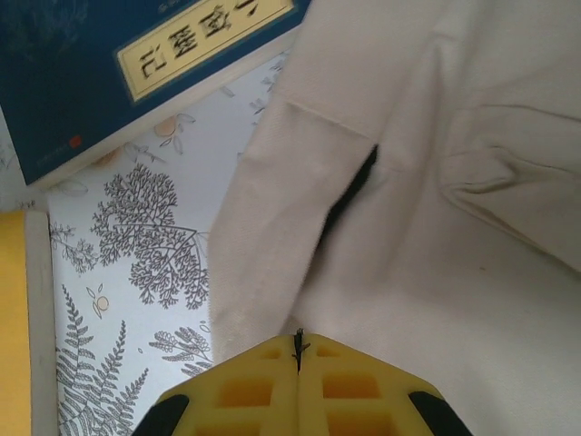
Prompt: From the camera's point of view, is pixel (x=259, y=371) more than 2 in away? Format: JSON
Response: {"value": true}

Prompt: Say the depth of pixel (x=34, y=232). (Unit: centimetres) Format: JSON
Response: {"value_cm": 19.3}

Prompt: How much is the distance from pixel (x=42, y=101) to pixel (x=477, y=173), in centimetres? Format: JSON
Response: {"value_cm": 22.4}

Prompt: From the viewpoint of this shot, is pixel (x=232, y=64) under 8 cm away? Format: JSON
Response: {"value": false}

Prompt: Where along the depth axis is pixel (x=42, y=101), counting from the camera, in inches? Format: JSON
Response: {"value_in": 7.6}

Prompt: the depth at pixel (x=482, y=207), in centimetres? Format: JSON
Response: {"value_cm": 13.8}

